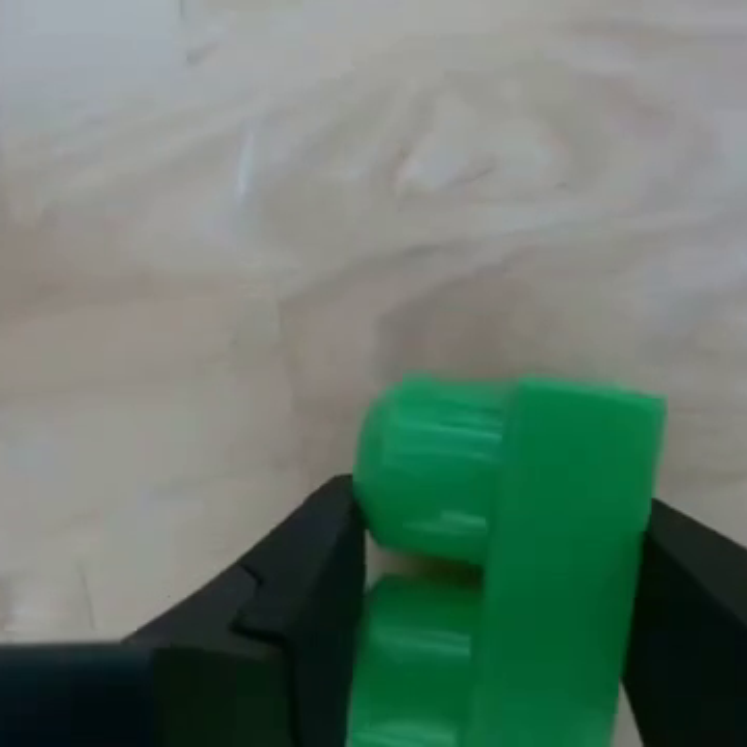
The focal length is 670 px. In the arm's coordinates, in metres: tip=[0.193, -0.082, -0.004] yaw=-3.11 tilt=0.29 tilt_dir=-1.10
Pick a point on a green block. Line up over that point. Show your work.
Green block: at (509, 542)
Where the gripper would land: (470, 497)
Gap right in the picture: about 0.006 m
Gap up in the picture: about -0.001 m
Picture right, in the arm's axes = (cos(yaw), sin(yaw)) = (cos(-3.11), sin(-3.11)) = (-1.000, -0.032)
Picture up, in the arm's axes = (-sin(yaw), cos(yaw)) = (0.032, -1.000)
Move = gap right * picture right + gap up * picture up = 0.006 * (-1.000, -0.032) + (-0.001) * (0.032, -1.000) = (-0.006, 0.001) m
Goal = tip + move = (0.193, -0.082) + (-0.006, 0.001) = (0.187, -0.081) m
Length of the move = sqrt((-0.006)^2 + 0.001^2) = 0.006 m
Already lined up (within 0.02 m)? 0.006 < 0.02, so yes
